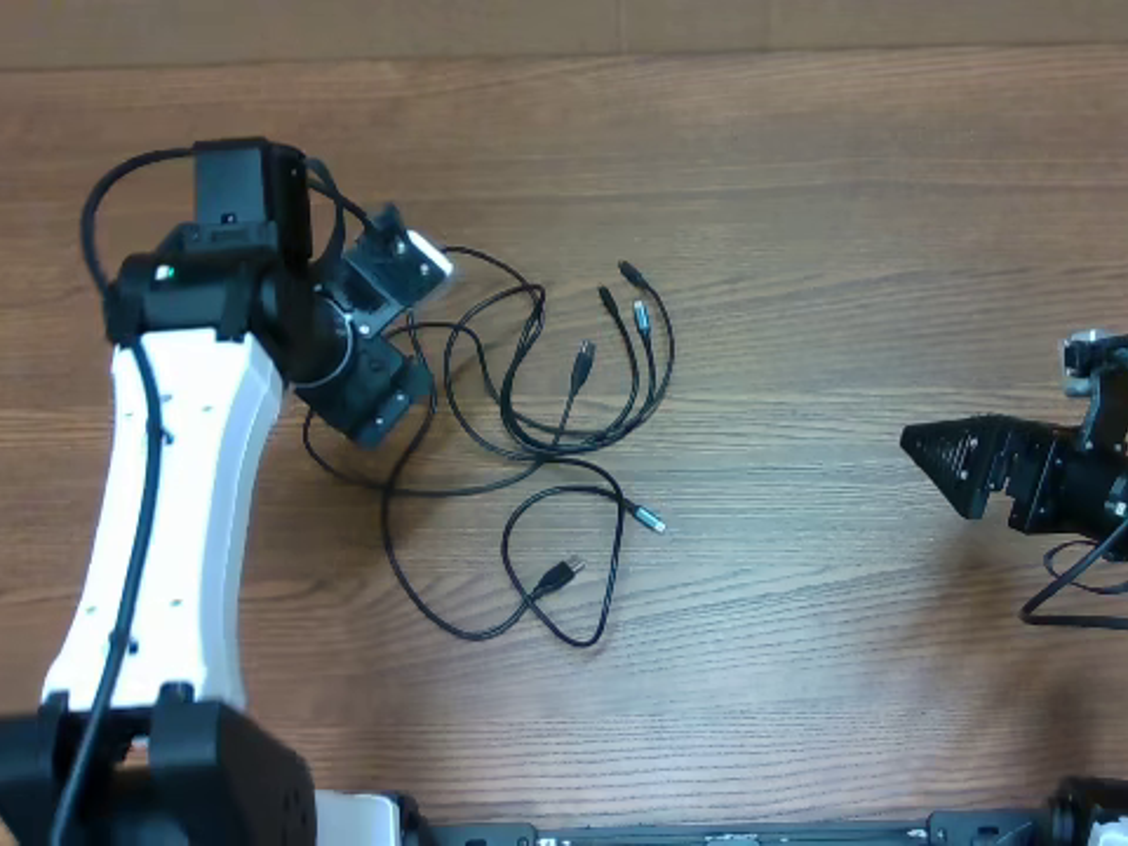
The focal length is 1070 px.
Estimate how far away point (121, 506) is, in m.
0.449
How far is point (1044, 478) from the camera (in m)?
0.652
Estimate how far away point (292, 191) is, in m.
0.598
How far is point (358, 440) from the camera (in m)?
0.705
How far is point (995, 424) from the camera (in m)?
0.651
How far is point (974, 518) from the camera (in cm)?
66.5
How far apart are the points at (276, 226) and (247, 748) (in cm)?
27.7
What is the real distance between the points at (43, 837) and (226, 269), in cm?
25.3
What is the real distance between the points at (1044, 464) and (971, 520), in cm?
5.6
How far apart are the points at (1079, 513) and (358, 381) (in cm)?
45.8
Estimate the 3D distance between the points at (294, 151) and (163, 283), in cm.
13.3
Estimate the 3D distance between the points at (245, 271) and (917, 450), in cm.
42.7
